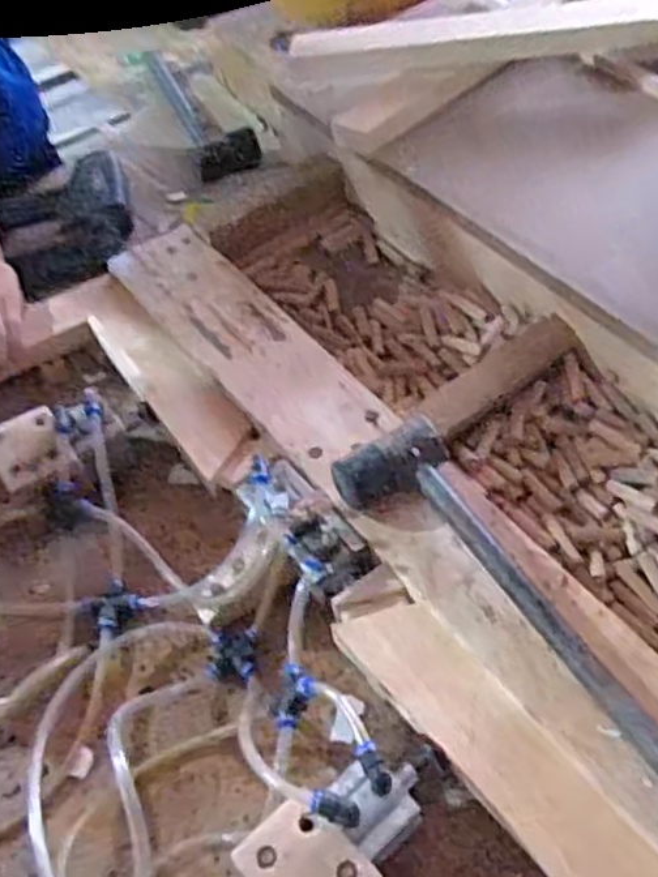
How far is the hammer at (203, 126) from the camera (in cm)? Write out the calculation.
Opposite edges: (153, 52), (219, 180)
Real size across the line of sight ≈ 19.8 cm
Size in pixels = √((219 - 153)² + (180 - 52)²) = 144 px
Focal length ≈ 840 px
Depth = focal length · real size / size in pixels = 840 · 19.8 / 144 = 115.5 cm
